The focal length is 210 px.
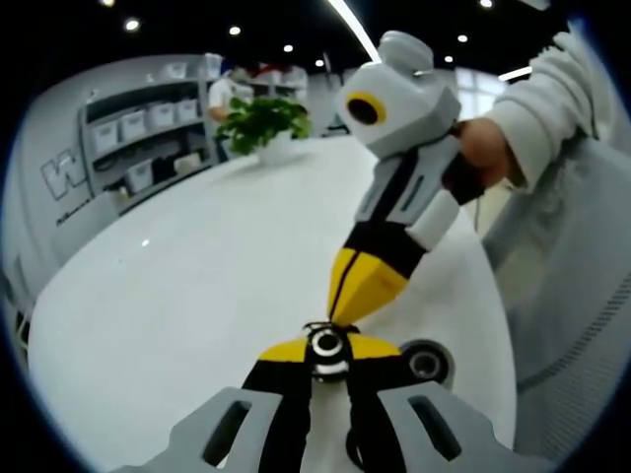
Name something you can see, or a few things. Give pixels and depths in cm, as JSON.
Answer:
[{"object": "small metal wheel", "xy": [327, 344], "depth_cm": 12.5}, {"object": "bare metal wheel", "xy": [426, 364], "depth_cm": 9.7}, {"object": "potted plant", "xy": [260, 120], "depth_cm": 62.3}]

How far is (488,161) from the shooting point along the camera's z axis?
0.357 ft

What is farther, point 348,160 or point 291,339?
point 348,160

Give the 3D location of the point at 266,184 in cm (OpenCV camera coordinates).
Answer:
(-14.7, -15.1, 52.2)

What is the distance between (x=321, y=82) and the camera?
13.108 feet

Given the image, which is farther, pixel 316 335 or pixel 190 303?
pixel 190 303

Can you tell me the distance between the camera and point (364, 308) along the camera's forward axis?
113mm

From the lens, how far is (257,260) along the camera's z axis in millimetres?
238

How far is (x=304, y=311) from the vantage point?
0.169 meters

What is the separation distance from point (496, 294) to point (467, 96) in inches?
212.29

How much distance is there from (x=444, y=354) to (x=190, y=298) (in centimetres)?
23.6

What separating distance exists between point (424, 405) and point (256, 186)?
0.552 meters

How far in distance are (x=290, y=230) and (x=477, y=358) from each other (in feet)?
0.875

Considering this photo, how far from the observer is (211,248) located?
0.274m

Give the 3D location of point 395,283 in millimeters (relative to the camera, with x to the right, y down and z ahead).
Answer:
(40, 22, 108)

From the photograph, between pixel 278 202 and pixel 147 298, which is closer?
pixel 147 298

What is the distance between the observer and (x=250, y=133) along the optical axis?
2.135 ft

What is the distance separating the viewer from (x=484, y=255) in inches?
7.68
